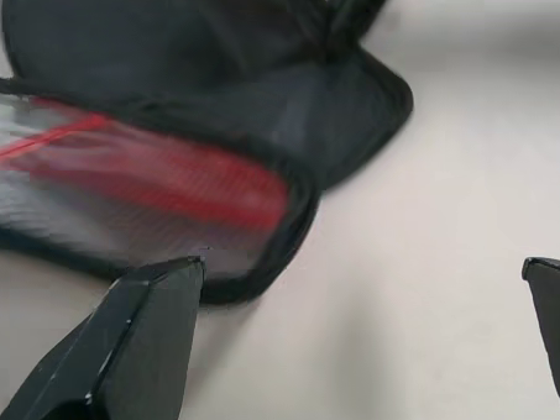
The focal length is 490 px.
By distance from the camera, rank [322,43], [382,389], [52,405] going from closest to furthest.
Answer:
[52,405]
[382,389]
[322,43]

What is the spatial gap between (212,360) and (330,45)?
19.0cm

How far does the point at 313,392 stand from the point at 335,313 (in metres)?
0.033

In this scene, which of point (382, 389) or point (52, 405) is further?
point (382, 389)

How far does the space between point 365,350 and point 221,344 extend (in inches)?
2.21

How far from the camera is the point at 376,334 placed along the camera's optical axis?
0.611ft

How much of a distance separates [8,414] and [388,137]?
22.6 cm

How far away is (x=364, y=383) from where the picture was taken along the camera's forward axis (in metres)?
0.174

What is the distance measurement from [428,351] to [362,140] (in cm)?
11.8

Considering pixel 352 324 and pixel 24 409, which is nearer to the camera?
pixel 24 409

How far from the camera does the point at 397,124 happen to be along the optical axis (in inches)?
10.24

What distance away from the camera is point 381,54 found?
1.029 feet

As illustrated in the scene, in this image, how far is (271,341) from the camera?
0.625 feet

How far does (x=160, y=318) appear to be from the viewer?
7.9 cm

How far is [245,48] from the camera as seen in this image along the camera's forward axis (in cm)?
29.1

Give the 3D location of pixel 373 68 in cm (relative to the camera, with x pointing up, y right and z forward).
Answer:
(8.4, 5.6, 28.7)

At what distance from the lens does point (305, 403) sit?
0.173 m

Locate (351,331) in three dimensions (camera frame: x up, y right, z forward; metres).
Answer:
(-0.048, 0.028, 0.189)

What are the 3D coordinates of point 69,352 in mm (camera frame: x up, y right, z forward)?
(-19, -28, 67)

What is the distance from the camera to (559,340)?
8.5cm

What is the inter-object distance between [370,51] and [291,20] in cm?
6.1

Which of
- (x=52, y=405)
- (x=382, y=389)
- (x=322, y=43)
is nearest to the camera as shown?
(x=52, y=405)

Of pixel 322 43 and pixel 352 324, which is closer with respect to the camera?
pixel 352 324
